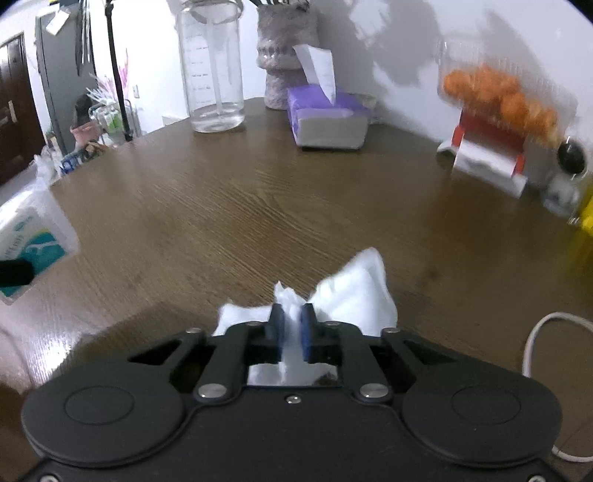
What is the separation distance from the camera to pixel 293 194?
0.284 m

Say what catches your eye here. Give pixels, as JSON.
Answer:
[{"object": "container", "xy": [32, 237]}, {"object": "crumpled white tissue", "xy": [356, 293]}, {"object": "white cable", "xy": [529, 346]}]

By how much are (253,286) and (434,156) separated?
34.7 centimetres

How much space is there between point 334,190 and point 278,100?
1.111 ft

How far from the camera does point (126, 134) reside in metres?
0.959

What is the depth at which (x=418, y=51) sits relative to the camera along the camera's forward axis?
1.213 feet

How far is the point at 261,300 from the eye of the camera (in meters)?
0.186

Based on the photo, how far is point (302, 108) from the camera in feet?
1.081

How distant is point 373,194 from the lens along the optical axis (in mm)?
285

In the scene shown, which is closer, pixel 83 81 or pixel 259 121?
pixel 259 121

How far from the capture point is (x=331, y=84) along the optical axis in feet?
1.017

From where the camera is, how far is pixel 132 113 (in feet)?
4.696

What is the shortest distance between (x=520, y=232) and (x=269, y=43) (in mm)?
519

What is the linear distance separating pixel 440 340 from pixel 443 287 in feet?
0.160

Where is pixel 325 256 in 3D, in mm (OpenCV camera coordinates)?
(26, 10, 217)

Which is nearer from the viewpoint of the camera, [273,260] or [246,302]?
[246,302]

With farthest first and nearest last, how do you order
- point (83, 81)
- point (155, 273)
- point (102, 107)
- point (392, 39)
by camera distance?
point (83, 81) > point (102, 107) > point (392, 39) > point (155, 273)

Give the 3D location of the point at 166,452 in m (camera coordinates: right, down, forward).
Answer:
(-0.023, 0.038, 0.035)
